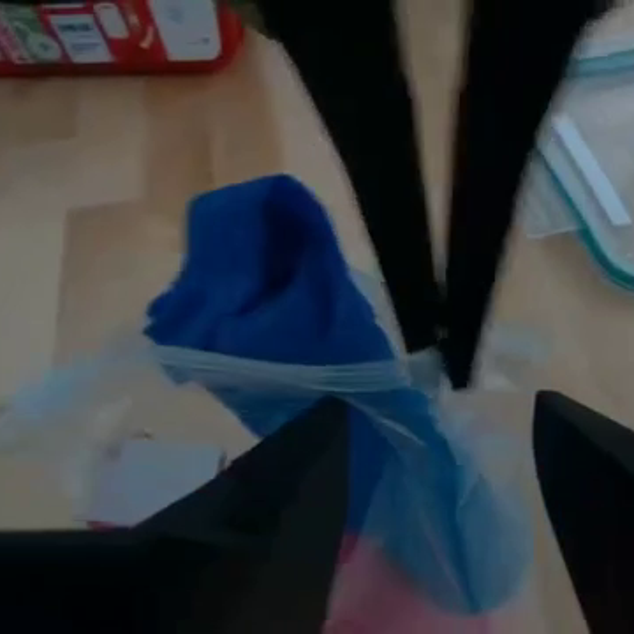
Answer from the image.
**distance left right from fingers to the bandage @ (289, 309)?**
Left: 3.3 centimetres.

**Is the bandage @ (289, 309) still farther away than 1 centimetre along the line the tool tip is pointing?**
Yes.

